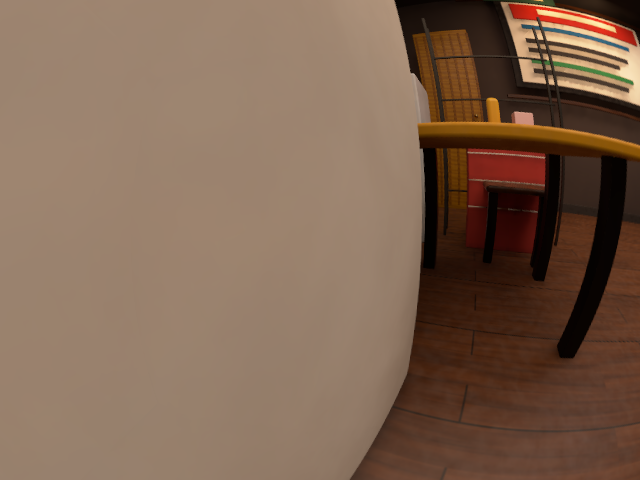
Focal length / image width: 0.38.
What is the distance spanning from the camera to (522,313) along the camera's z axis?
754 millimetres

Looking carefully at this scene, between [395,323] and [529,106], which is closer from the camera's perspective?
[395,323]

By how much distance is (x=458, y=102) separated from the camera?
2.168m

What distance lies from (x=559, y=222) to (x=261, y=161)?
215.0cm

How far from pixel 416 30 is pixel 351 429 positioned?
161.70 inches

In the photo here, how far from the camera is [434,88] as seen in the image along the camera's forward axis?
2.247 meters

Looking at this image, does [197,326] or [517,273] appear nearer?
[197,326]

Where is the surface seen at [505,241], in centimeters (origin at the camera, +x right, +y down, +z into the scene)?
(128.3, 1.0, 132.3)

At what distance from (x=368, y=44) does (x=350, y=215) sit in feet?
0.683

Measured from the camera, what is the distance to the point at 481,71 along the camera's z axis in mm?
2125

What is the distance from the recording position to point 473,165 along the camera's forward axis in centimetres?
131.0

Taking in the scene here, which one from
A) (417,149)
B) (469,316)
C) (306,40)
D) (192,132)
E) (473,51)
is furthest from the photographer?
(473,51)

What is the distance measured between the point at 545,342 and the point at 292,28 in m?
1.110

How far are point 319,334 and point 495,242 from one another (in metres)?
1.712

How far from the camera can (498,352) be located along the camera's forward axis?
0.617 m

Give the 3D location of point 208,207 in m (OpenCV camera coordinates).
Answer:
(-0.045, -0.013, 0.090)

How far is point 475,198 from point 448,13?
3.075 meters

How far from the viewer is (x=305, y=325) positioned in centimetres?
15.5

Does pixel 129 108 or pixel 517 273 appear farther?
pixel 517 273

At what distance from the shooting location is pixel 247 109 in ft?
0.324

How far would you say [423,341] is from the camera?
2.534ft

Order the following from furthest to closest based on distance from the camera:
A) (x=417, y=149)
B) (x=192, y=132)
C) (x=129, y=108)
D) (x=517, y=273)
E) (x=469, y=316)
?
1. (x=517, y=273)
2. (x=469, y=316)
3. (x=417, y=149)
4. (x=192, y=132)
5. (x=129, y=108)

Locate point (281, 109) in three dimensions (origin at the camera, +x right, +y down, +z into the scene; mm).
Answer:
(-21, -71, 117)
